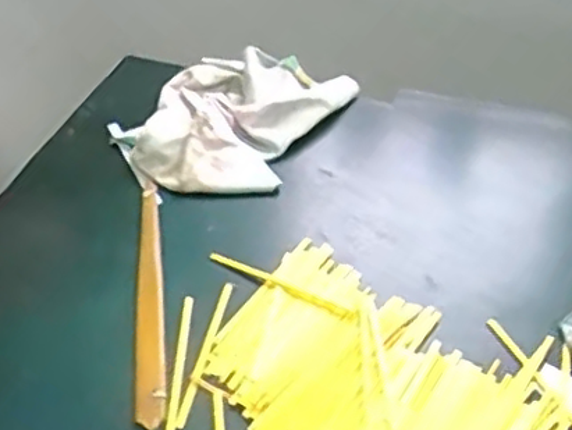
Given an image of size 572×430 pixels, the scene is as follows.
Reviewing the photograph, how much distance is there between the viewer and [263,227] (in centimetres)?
57.7

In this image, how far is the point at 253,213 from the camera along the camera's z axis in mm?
591

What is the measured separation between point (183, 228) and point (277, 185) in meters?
0.08

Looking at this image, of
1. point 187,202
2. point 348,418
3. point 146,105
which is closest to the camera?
point 348,418

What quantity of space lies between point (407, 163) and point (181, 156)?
0.18m

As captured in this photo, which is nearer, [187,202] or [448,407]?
[448,407]

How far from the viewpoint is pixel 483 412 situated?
18.06 inches

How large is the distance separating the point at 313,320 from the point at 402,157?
19.9cm

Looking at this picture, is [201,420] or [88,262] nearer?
[201,420]

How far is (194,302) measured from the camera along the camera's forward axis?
20.67 inches

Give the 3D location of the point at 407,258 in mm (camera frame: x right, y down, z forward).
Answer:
(84, 30, 559)

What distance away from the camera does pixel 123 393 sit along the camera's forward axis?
0.47m

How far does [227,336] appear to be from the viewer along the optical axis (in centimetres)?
49.7

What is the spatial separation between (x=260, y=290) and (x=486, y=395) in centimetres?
15.5

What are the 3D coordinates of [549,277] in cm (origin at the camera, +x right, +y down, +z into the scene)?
(17.9, 4.3, 54.8)

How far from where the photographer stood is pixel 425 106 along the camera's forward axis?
0.70 meters

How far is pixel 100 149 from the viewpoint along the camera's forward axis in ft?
2.11

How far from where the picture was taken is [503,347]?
0.50 meters

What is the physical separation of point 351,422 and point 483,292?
5.45 inches

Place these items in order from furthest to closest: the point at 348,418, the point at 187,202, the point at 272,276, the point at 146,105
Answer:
the point at 146,105 > the point at 187,202 > the point at 272,276 > the point at 348,418

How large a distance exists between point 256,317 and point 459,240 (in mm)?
164

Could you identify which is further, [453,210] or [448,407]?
[453,210]

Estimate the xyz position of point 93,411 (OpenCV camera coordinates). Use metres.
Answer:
(-0.108, 0.110, 0.468)
